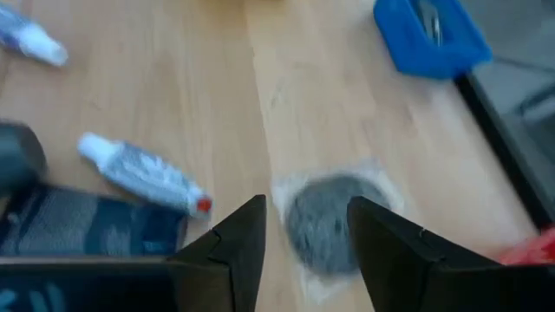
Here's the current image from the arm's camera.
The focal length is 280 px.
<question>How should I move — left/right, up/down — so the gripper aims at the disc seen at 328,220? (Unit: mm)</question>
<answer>Shift it 28 millimeters right and 69 millimeters down.</answer>
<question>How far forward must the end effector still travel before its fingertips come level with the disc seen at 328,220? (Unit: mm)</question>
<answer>99 millimeters ahead.</answer>
